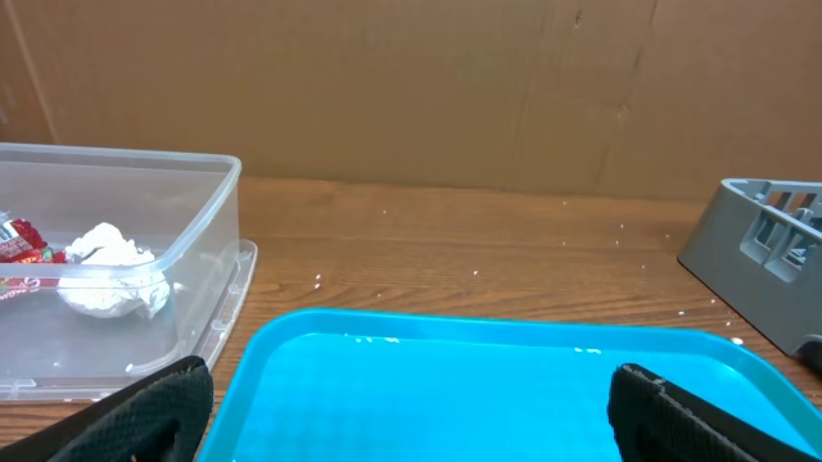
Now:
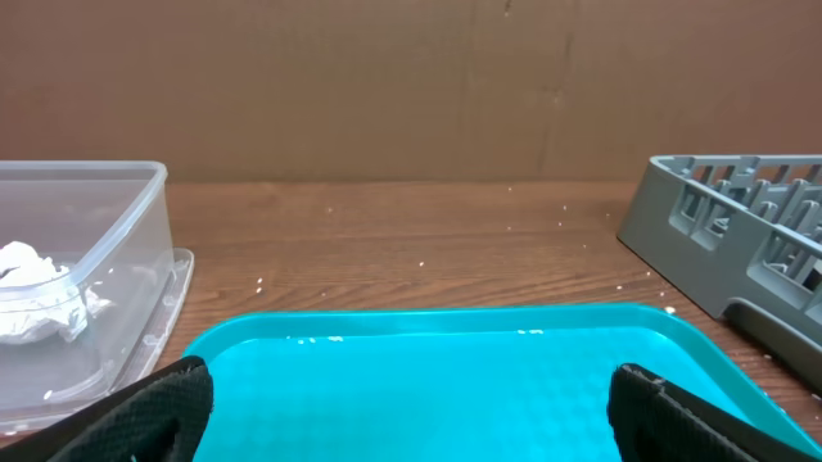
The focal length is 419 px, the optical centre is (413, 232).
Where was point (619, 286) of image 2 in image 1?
[681, 312]
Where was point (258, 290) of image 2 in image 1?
[317, 286]
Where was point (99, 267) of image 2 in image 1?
[184, 255]
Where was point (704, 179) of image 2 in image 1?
[780, 205]
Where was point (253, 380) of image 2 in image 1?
[312, 373]
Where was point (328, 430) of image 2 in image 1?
[383, 430]
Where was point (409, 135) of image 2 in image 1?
[466, 143]
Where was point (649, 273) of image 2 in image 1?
[713, 301]
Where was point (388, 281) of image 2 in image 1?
[442, 287]
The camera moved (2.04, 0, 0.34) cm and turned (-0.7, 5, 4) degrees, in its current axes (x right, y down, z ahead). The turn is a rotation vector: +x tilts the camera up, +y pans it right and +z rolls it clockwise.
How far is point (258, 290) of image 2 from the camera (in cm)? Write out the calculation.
Same point in image 1: (317, 286)
Lens distortion: small
Corrected for the turn = (317, 286) rotated by (0.7, -5, -4) degrees = (282, 290)
Parallax in x = 282 − 258 = 24 px
Pixels from centre = 282 − 413 = -131 px
Depth = (focal length × move right − pixels from centre × move ahead) ÷ parallax = (419 × 2.04 − (-131) × 0.34) ÷ 24 = (854.76 − (-44.54)) ÷ 24 = 899.3 ÷ 24 = 37.5 cm
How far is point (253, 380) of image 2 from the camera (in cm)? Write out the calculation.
Same point in image 1: (312, 373)
Lens distortion: small
Corrected for the turn = (312, 373) rotated by (0.7, -5, -4) degrees = (283, 379)
Parallax in x = 283 − 253 = 30 px
Pixels from centre = 283 − 413 = -130 px
Depth = (focal length × move right − pixels from centre × move ahead) ÷ parallax = (419 × 2.04 − (-130) × 0.34) ÷ 30 = (854.76 − (-44.2)) ÷ 30 = 898.96 ÷ 30 = 30.0 cm
